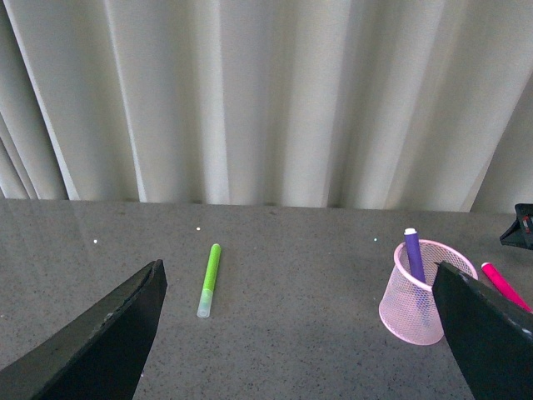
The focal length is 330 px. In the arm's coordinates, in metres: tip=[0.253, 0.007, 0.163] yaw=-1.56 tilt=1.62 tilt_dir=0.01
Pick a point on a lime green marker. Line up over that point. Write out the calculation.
Lime green marker: pixel (209, 280)
Going straight down, the gripper lands: below the picture
Gap right in the picture ≈ -0.081 m
Gap up in the picture ≈ 0.281 m
Picture right, in the arm's axes = (cos(yaw), sin(yaw)) = (cos(-1.56), sin(-1.56)) = (0.011, -1.000)
Picture up, in the arm's axes = (-sin(yaw), cos(yaw)) = (1.000, 0.011)
Move = gap right × picture right + gap up × picture up = -0.081 × (0.011, -1.000) + 0.281 × (1.000, 0.011) = (0.280, 0.084) m
Target = tip + move = (0.253, 0.007) + (0.280, 0.084) = (0.533, 0.091) m
Length of the move = √(0.280² + 0.084²) = 0.292 m
Lined up before the move (within 0.02 m)? 0.292 ≥ 0.02, so no
